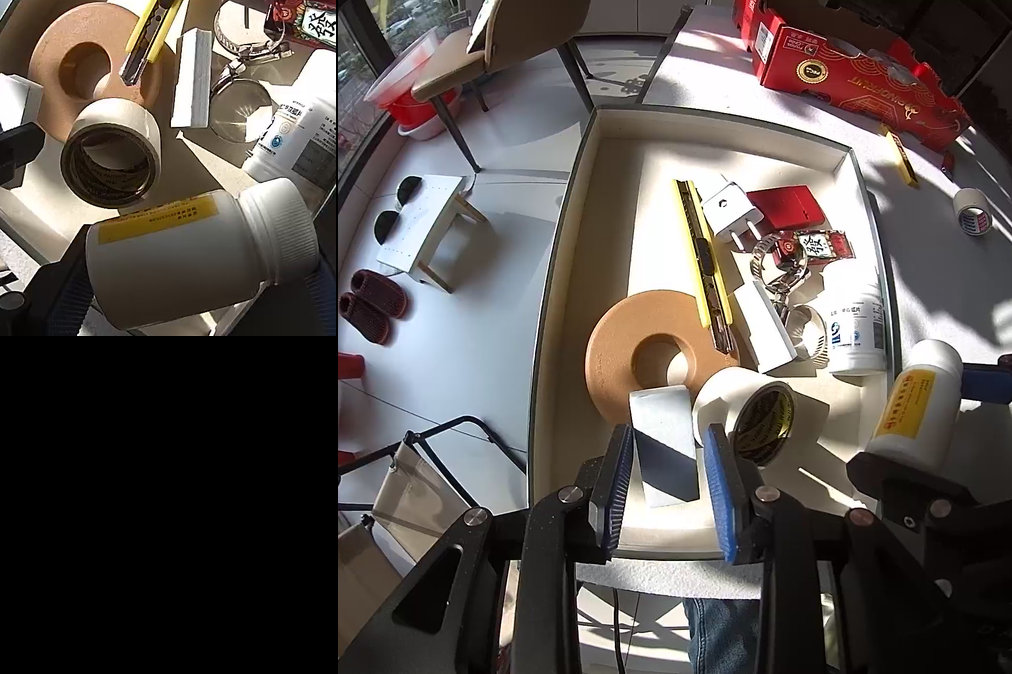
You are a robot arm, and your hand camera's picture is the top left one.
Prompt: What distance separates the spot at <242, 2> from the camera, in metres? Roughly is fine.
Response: about 0.18 metres

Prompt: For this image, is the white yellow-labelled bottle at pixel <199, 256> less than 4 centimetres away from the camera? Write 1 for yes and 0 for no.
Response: 0

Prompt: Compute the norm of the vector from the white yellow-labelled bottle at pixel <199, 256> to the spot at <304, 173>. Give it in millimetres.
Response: about 77 millimetres

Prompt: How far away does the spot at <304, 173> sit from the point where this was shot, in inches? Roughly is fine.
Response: about 6 inches

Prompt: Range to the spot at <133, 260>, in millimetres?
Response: about 92 millimetres

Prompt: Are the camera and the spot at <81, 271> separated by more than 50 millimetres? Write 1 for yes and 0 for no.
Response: 1

